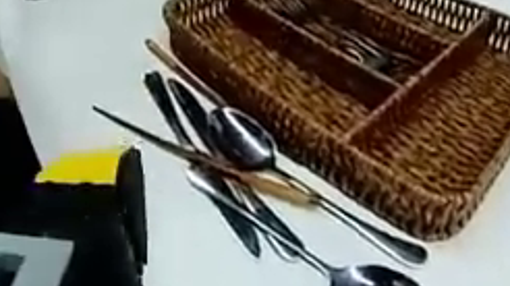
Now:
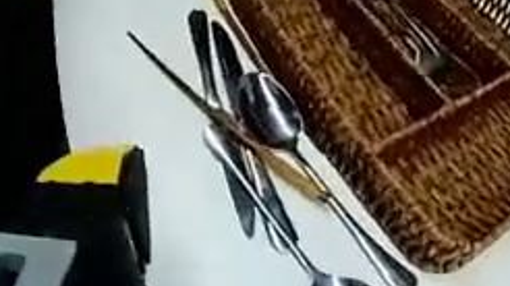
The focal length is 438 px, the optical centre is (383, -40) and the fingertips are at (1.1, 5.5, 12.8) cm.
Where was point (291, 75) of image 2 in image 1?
[251, 102]
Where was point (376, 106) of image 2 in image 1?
[337, 112]
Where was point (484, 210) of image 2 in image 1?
[465, 173]
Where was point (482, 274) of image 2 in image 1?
[482, 234]
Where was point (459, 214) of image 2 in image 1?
[443, 182]
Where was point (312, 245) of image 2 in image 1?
[318, 245]
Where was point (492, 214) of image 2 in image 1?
[473, 173]
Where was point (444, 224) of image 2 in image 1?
[432, 197]
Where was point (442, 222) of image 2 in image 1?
[430, 196]
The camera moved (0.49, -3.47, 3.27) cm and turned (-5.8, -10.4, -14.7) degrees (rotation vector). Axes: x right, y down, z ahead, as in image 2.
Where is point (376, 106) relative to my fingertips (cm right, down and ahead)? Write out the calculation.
In image 1: (337, 112)
Lens distortion: small
Corrected for the turn = (337, 112) rotated by (5.8, 10.4, 14.7) degrees = (386, 57)
Shift in y = 57 - 106 = -49 px
Pixels from centre = 57 - (-40) = 97 px
Depth = (focal length × move down - pixels from centre × move ahead) / shift = (438 × (-3.47) - 97 × 3.27) / (-49) = (-1519.86 - 317.19) / (-49) = -1837.05 / (-49) = 37.5 cm
Right of the camera ≈ -0.7 cm
Down from the camera ≈ 13.1 cm
From the fingertips = (right, down, depth) - fingertips = (-0.7, 13.1, 37.5) - (1.1, 5.5, 12.8) = (-1.8, 7.6, 24.7) cm
If I closed now, would that point be between the fingertips? no
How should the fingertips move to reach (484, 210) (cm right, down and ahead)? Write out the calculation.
In image 1: (465, 173)
Lens distortion: too large to triangulate
Depth by eye ≈ 29.5 cm
Right of the camera ≈ 7.8 cm
Down from the camera ≈ 19.5 cm
From the fingertips = (right, down, depth) - fingertips = (7.8, 19.5, 29.5) - (1.1, 5.5, 12.8) = (6.7, 14.0, 16.7) cm
If I closed now, would that point be between the fingertips? no
